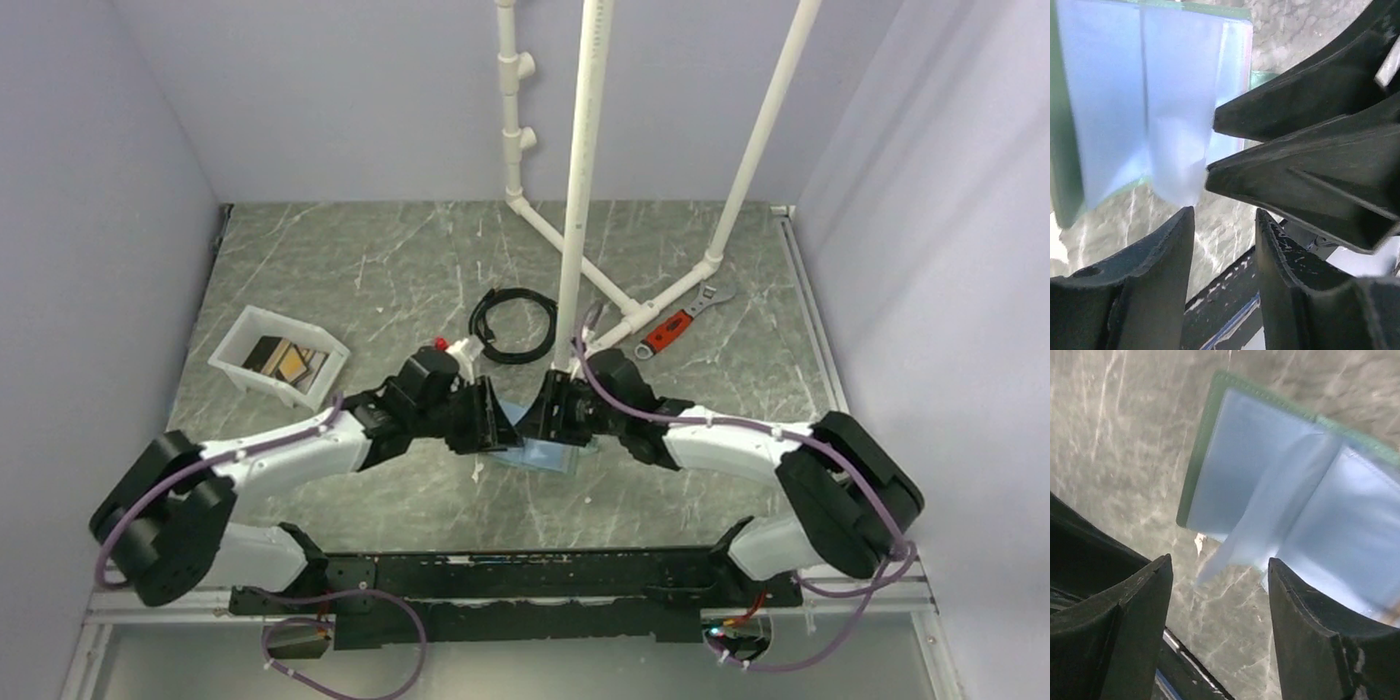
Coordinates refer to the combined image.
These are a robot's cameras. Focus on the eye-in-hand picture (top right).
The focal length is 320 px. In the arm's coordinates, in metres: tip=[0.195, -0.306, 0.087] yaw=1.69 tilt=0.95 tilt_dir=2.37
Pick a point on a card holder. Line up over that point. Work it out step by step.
Card holder: pixel (1111, 109)
Spot straight below the gripper: (1139, 175)
Gap right in the picture ≈ -0.017 m
Gap up in the picture ≈ 0.043 m
Picture right, in the arm's axes = (cos(yaw), sin(yaw)) = (cos(1.69), sin(1.69)) = (-0.119, 0.993)
Picture up, in the arm's axes = (-sin(yaw), cos(yaw)) = (-0.993, -0.119)
Move = gap right · picture right + gap up · picture up = -0.017 · (-0.119, 0.993) + 0.043 · (-0.993, -0.119) = (-0.041, -0.022) m
Target = tip + move = (0.195, -0.306) + (-0.041, -0.022) = (0.154, -0.328) m
Distance to move = √((-0.041)² + (-0.022)²) = 0.047 m
Lined up already (within 0.02 m)? 0.047 ≥ 0.02, so no
